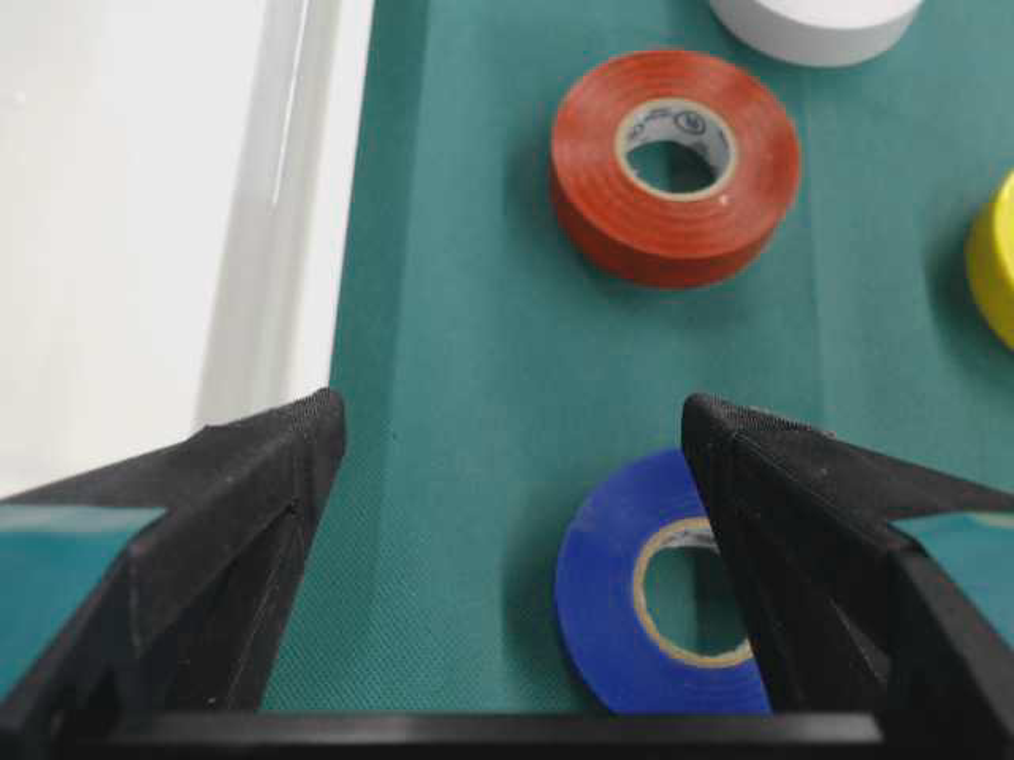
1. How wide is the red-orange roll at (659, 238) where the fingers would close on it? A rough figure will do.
7 cm.
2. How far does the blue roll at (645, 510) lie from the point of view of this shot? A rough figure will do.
25 cm.
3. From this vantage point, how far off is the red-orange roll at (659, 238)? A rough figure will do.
29 cm.
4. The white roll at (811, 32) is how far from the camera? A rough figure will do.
32 cm.
